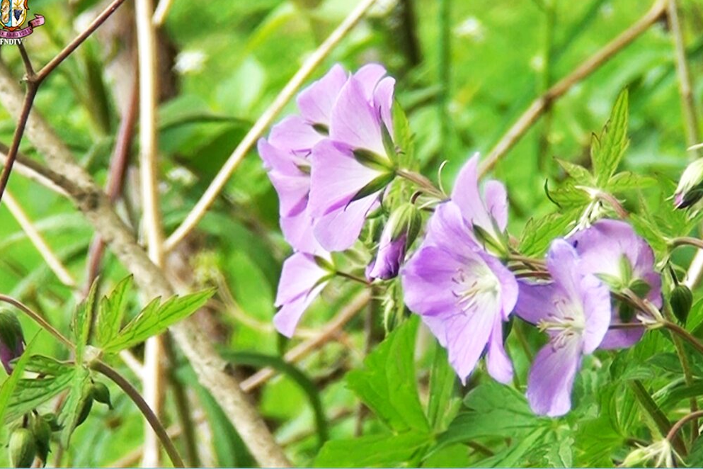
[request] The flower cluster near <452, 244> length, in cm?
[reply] It comes to about 7.7 cm.
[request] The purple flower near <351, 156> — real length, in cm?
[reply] 3.6 cm end to end.
